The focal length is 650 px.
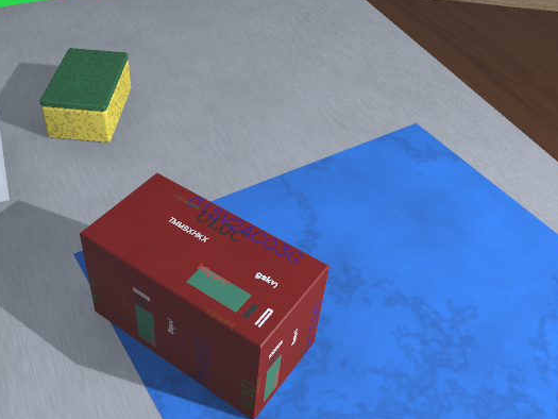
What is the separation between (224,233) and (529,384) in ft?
0.708

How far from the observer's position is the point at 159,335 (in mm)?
393

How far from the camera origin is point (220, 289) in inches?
14.01

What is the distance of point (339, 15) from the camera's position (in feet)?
2.475

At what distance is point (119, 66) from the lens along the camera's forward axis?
57.6 cm

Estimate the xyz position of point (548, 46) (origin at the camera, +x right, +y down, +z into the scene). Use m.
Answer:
(1.021, -0.620, 2.538)

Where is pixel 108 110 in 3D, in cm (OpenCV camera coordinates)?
(-14.5, -8.5, 54.5)

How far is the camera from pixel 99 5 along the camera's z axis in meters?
0.735

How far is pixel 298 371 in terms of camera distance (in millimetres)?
413

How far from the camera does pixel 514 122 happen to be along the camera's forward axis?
216.3 cm

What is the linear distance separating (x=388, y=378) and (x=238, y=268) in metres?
0.127

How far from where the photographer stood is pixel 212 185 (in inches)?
20.93

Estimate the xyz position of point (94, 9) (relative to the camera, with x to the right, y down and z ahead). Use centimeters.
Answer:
(-21.2, -23.0, 72.9)

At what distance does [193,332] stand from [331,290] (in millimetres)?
130

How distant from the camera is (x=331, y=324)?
441 millimetres
